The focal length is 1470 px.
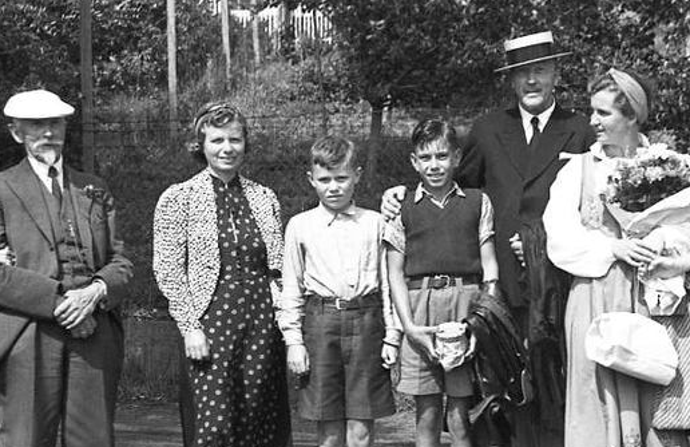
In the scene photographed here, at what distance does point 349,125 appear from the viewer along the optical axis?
15.2 meters

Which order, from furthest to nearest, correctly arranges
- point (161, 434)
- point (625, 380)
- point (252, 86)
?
point (252, 86) → point (161, 434) → point (625, 380)

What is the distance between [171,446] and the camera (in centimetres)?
983

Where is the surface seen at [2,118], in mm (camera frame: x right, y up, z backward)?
(-3177, 971, -13825)

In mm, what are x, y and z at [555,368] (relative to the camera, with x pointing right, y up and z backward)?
(912, -629, -6339)

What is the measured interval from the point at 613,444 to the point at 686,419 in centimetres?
32

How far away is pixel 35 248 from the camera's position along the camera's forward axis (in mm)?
5978

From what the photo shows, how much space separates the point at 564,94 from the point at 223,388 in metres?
6.34

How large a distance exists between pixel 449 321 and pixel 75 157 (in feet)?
22.9

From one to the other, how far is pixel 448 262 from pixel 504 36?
7.64m

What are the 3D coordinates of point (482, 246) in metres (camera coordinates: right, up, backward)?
(0.60, -0.10, -6.42)

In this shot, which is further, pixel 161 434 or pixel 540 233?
pixel 161 434

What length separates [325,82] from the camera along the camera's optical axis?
55.9 feet

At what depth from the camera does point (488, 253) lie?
6428mm

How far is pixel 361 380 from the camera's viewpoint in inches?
250

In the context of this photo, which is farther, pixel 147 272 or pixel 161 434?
pixel 147 272

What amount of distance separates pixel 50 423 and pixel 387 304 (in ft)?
5.00

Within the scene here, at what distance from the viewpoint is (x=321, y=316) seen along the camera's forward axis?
643 centimetres

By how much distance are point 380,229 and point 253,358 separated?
791 mm

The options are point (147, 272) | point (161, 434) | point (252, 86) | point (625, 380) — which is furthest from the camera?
point (252, 86)

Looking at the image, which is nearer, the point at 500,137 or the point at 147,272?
the point at 500,137

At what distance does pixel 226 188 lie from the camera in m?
6.52

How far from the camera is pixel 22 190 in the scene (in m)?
6.05
